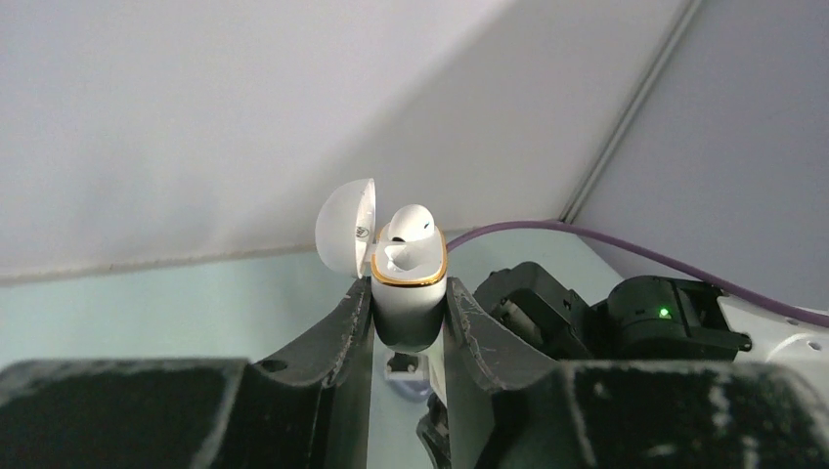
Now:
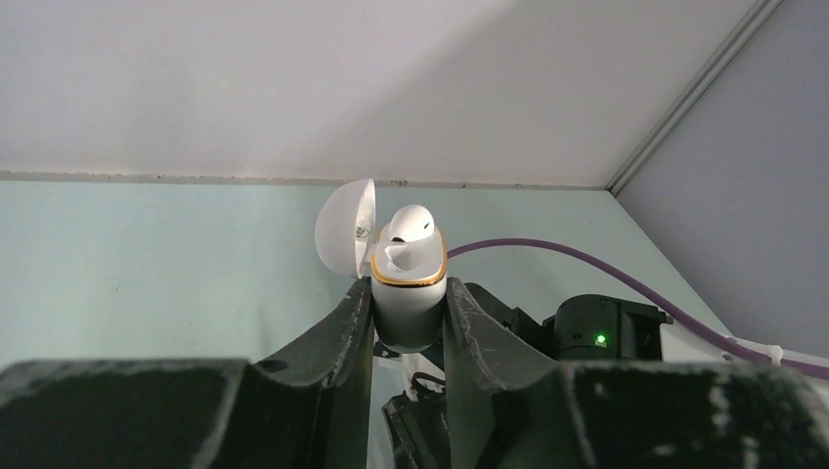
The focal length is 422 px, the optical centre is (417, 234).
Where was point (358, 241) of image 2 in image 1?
moved
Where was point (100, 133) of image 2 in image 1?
[45, 232]
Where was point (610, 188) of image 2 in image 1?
[563, 218]
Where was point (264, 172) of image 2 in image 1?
[222, 248]
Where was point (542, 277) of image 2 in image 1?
hidden
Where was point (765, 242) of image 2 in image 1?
[712, 253]
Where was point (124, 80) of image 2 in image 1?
[68, 177]
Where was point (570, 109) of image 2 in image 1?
[514, 151]
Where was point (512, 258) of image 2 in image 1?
hidden
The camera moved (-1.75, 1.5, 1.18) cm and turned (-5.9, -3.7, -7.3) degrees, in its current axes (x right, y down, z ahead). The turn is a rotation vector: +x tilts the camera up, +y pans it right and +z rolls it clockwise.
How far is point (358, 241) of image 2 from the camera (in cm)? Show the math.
Match in image 1: it moved, so can't triangulate
Depth by eye: about 12.3 cm
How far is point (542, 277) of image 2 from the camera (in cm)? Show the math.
Match in image 1: hidden, so can't triangulate
Depth by eye: about 69.8 cm
